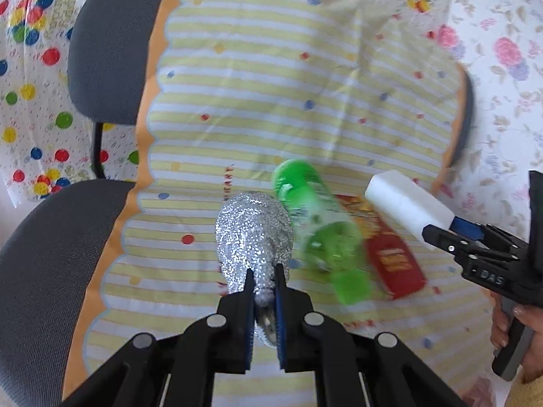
If you swept your gaze across the photo from one side edge to the other, which edge, left or right, should you start from to reach the white foam block at pixel 394,195 as late as possible?
left
If the hand sits mid-frame, which side of it, right or left, has less room to spare because of the white foam block at pixel 394,195?
right
